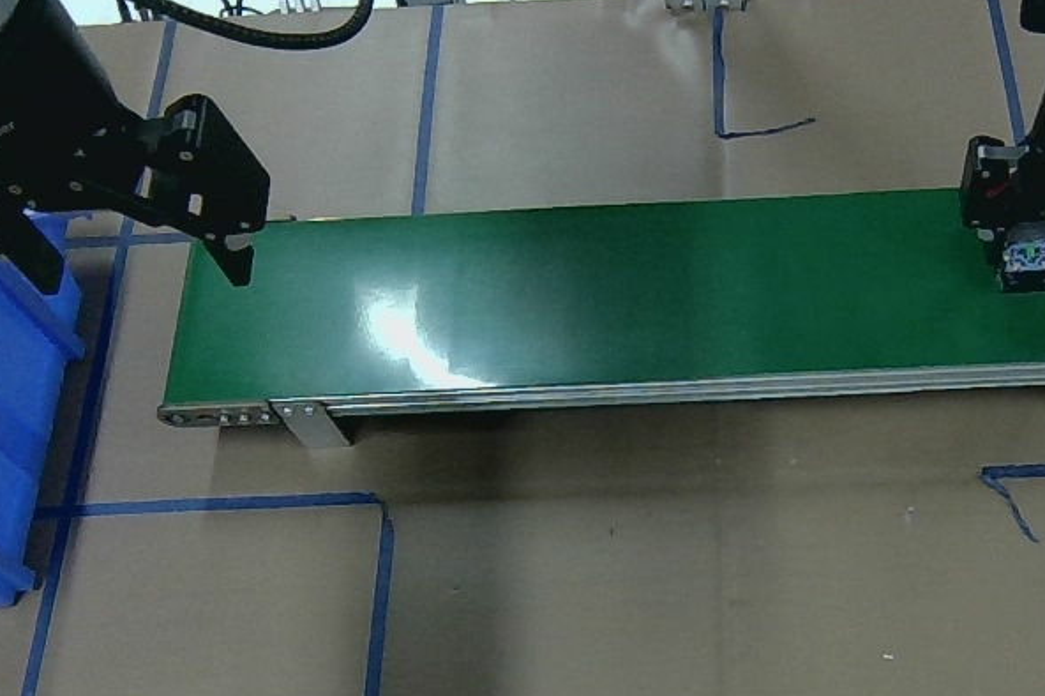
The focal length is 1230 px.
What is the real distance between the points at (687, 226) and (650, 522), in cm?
21.7
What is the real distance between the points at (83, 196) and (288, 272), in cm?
40.3
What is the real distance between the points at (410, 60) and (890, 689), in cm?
67.9
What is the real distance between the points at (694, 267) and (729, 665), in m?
0.28
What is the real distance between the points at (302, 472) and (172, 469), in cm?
9.8
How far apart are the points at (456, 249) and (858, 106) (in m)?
0.36
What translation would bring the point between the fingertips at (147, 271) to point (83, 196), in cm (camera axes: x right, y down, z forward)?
1.1, -1.5, -8.3
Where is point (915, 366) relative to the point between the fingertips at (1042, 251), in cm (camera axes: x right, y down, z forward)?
-9.0, 8.1, -1.2
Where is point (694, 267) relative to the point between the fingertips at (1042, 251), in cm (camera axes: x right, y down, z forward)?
-24.0, 0.6, 2.7
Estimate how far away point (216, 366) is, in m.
0.87
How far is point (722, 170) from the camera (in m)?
1.00
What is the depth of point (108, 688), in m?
0.85
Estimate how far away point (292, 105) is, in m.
1.05
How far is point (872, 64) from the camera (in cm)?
103.9
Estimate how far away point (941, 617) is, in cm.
83.5
